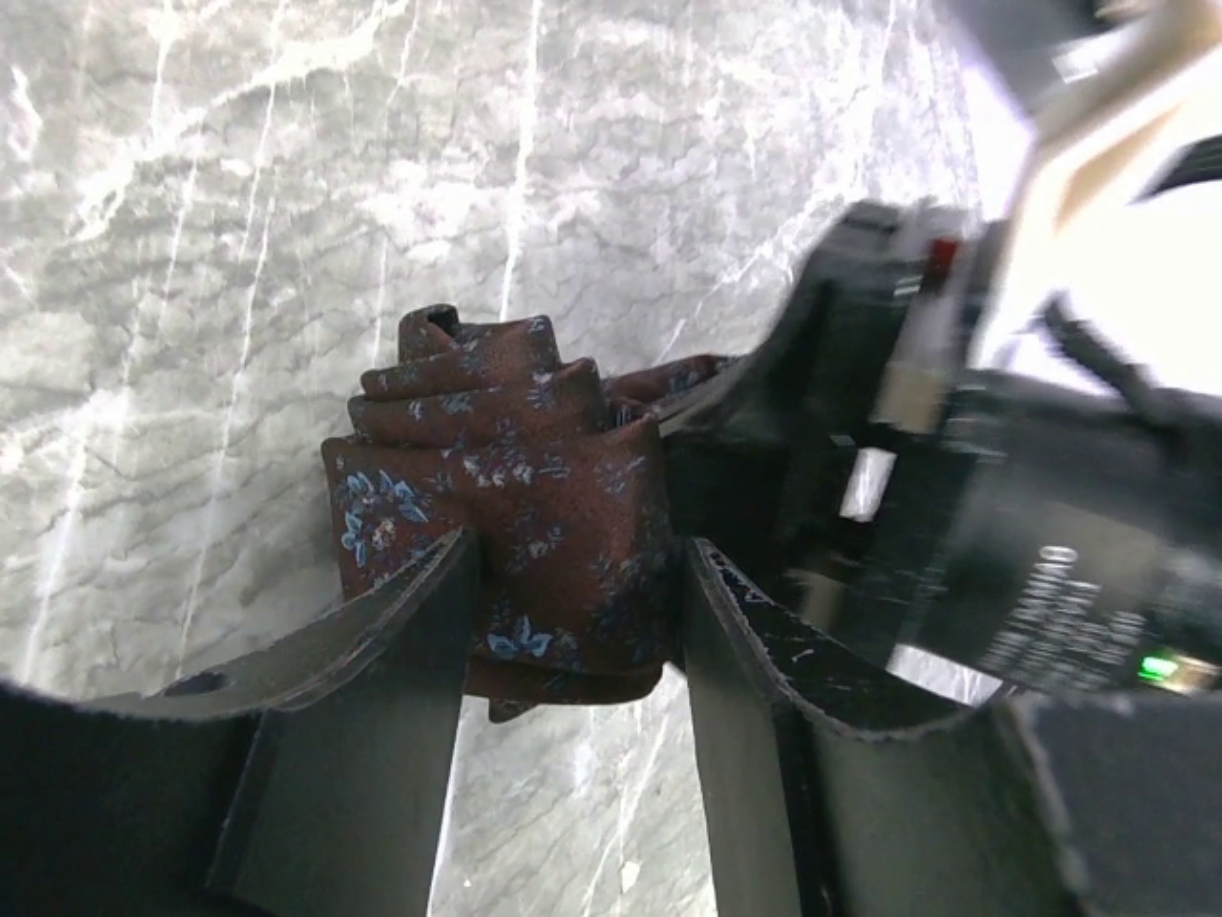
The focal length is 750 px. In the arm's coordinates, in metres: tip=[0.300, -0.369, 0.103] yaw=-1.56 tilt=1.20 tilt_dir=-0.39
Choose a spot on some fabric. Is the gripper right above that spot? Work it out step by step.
Fabric: pixel (493, 438)
Going straight down, the gripper lands at: (578, 552)
Error right in the image ≈ -0.019 m
Error up in the image ≈ 0.021 m
Image right, in the arm's axes = (cos(yaw), sin(yaw)) = (cos(-1.56), sin(-1.56)) = (0.011, -1.000)
Image up, in the arm's axes = (-sin(yaw), cos(yaw)) = (1.000, 0.011)
Move = error right * image right + error up * image up = -0.019 * (0.011, -1.000) + 0.021 * (1.000, 0.011) = (0.021, 0.019) m
New position = tip + move = (0.300, -0.369) + (0.021, 0.019) = (0.321, -0.350) m
Distance to move = sqrt(0.021^2 + 0.019^2) = 0.028 m
Lined up (within 0.02 m)? 0.028 >= 0.02, so no
